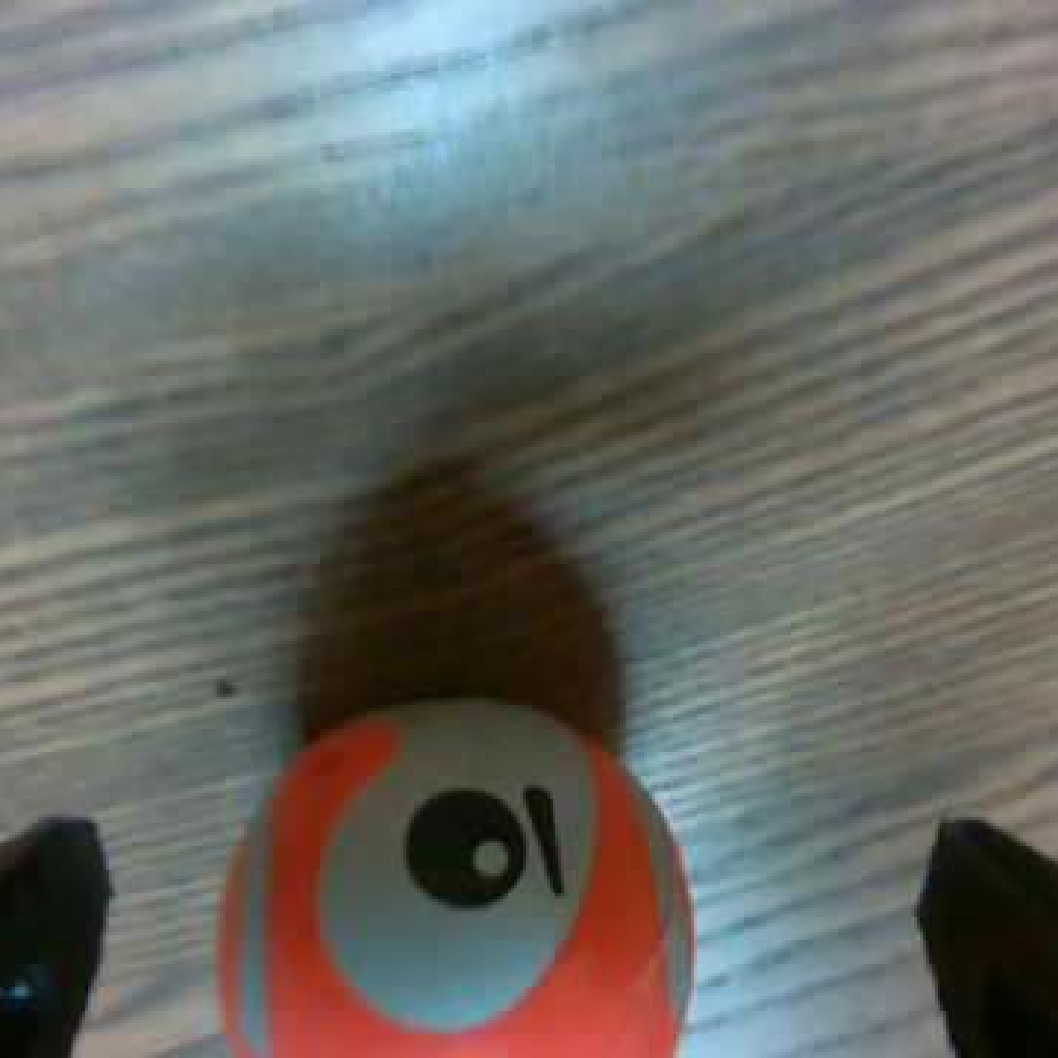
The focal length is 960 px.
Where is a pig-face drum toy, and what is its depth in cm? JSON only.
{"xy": [459, 906], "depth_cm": 9.5}
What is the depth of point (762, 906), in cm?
15.5
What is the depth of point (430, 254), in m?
0.13
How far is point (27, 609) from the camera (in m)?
0.14
